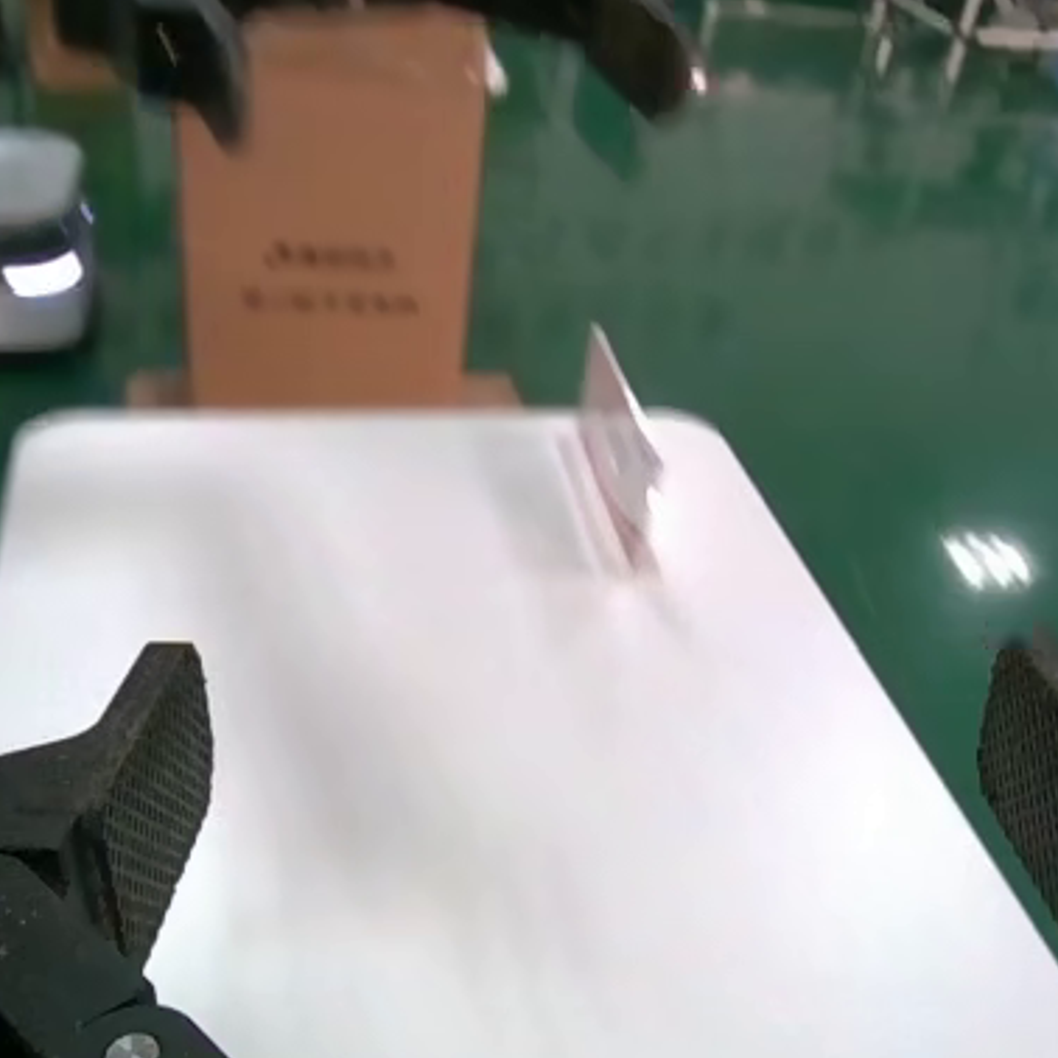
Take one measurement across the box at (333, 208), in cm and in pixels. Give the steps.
Actual size ≈ 34.8 cm
Opposite edges: (180, 208), (477, 208)
Size in the image = 477 − 180 = 297 px
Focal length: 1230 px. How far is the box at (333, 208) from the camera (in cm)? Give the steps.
Distance from the camera = focal length × actual size / size in the image = 1230 × 34.8 / 297 = 144.1 cm
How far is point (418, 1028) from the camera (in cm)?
57.9
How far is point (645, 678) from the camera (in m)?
0.762
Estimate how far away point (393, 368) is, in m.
1.590
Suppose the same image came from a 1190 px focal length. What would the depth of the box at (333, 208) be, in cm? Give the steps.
Distance from the camera = focal length × actual size / size in the image = 1190 × 34.8 / 297 = 139.4 cm
